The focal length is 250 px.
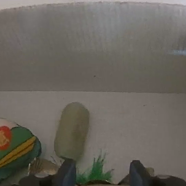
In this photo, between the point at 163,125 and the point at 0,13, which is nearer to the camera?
the point at 0,13

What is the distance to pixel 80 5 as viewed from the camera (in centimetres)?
16.3

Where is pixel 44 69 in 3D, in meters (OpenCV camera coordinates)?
(-0.045, -0.021, 0.229)

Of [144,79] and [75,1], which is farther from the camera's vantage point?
[75,1]

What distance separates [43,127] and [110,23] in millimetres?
122

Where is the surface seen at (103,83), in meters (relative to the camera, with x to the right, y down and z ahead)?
(0.010, -0.009, 0.237)

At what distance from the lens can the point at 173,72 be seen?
0.209 m

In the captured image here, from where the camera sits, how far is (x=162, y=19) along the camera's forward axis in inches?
6.40

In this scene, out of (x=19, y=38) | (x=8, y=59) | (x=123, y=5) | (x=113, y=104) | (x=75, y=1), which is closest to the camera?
(x=123, y=5)

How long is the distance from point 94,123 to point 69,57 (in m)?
0.067

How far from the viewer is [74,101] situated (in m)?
0.249

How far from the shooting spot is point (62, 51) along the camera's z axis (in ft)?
0.669

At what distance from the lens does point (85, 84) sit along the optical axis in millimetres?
242

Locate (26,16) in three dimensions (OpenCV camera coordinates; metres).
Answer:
(-0.049, -0.057, 0.175)

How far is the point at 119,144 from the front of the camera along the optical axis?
222 mm

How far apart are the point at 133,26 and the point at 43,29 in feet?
0.222

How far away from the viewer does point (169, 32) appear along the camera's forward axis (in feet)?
0.558

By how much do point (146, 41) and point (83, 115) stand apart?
9.0cm

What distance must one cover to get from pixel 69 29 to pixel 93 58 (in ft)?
0.117

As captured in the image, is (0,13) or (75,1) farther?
(75,1)

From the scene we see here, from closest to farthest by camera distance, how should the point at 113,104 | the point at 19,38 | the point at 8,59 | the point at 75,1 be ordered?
the point at 19,38 < the point at 8,59 < the point at 113,104 < the point at 75,1

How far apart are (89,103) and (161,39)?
0.100 meters

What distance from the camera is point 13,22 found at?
181mm
